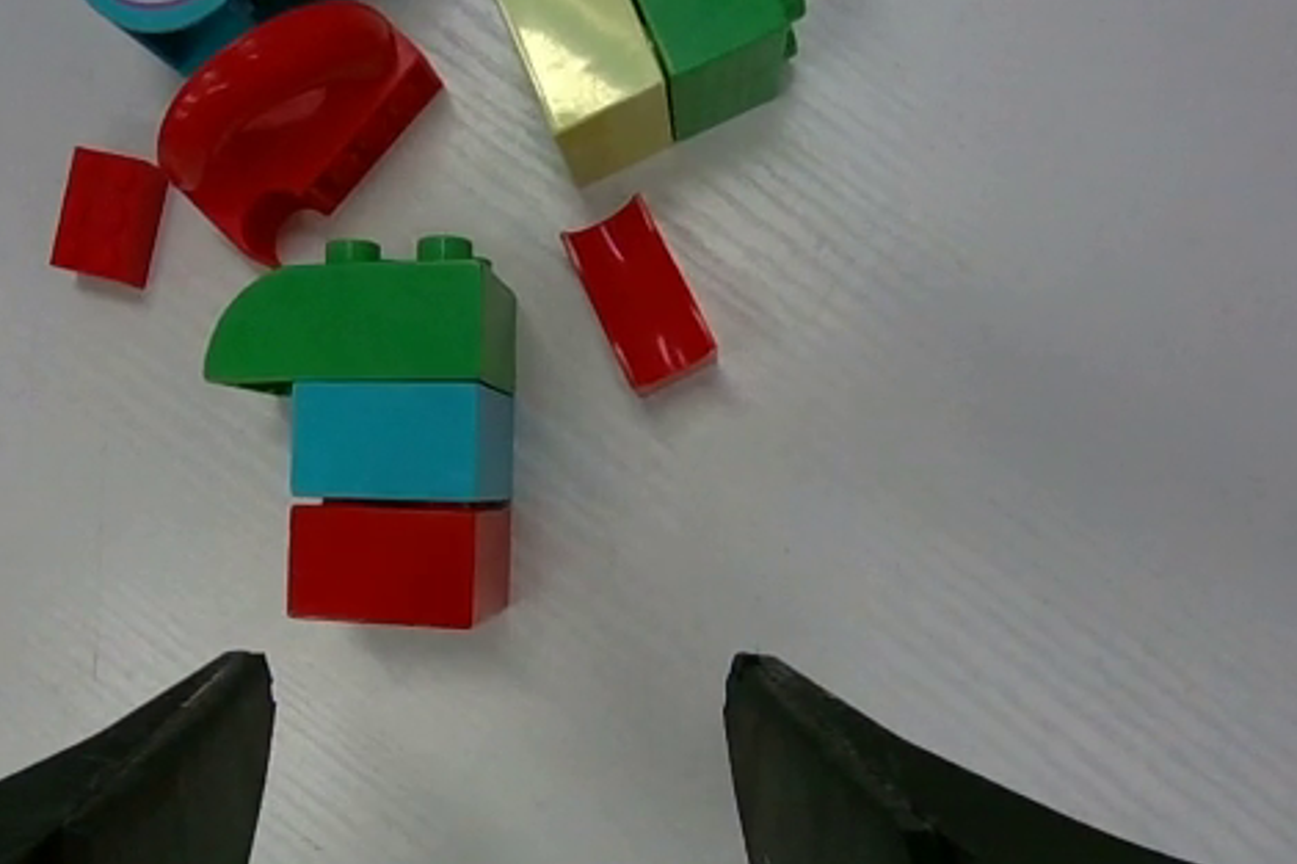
(1) Determine the physical width of the red lego at (x=111, y=205).
Solution: Approximately 1.8 cm.
(2) Compute the depth of the green lego at (x=718, y=12) in camera coordinates.
Solution: Approximately 16.2 cm.
